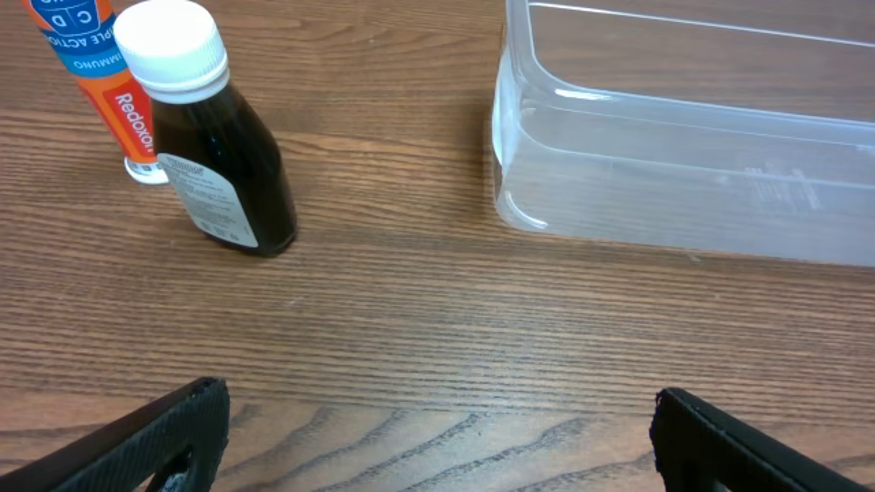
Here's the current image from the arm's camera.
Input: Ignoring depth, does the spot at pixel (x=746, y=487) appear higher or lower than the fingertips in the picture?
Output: Lower
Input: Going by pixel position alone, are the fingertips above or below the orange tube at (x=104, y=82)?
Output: Below
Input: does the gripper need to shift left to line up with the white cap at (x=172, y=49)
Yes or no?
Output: Yes
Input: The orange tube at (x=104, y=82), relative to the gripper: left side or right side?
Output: Left
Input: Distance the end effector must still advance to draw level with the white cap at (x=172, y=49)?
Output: Around 7.9 centimetres
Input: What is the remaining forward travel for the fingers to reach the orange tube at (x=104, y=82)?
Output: Around 13.3 centimetres
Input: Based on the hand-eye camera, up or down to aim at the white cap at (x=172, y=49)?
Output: Up
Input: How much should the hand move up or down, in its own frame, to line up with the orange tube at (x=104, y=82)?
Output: Up by 5.3 centimetres
